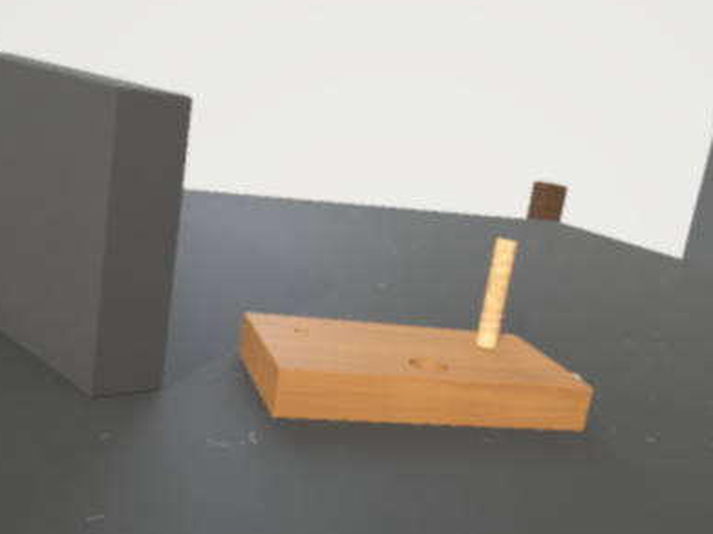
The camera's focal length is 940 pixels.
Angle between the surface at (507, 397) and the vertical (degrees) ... 0 deg
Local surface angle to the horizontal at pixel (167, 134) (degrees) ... 90 deg
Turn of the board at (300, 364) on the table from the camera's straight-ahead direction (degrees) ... 72 deg
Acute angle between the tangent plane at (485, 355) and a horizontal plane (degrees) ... 1 deg
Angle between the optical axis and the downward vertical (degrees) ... 79 deg
